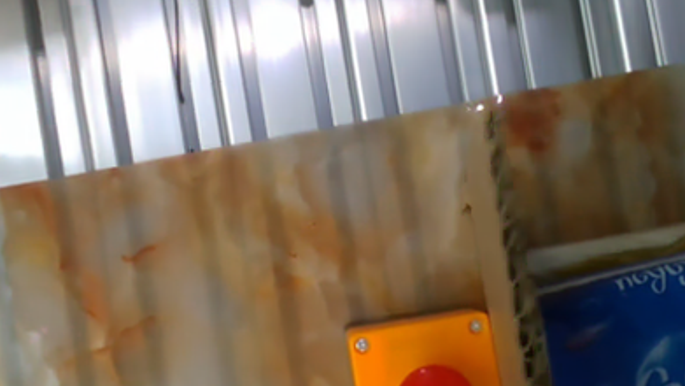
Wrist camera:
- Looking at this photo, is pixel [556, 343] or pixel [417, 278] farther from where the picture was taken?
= pixel [417, 278]
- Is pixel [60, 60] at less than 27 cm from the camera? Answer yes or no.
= no
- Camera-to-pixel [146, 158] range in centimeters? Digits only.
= 46
